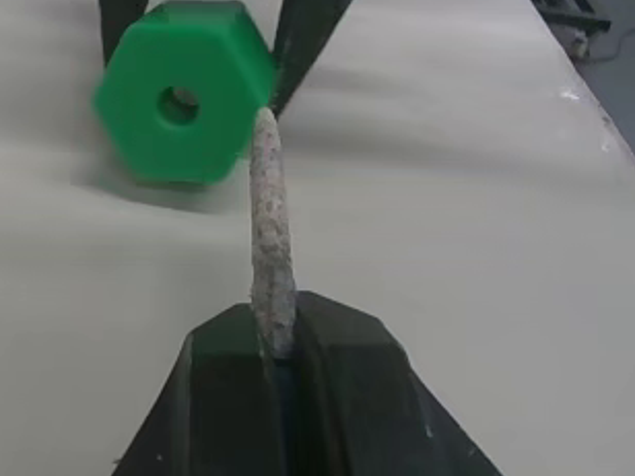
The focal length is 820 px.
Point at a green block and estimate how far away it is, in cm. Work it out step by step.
Position in the image: (186, 87)
Edge pixels: (144, 177), (227, 2)
Span in the image = √((227 − 144)² + (177 − 2)²) = 194 px
Physical span ≈ 3.7 cm
Depth = focal length × physical span / span in the image = 820 × 3.7 / 194 = 15.6 cm
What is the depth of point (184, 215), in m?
0.155
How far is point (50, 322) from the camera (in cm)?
12.7
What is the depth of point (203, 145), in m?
0.153
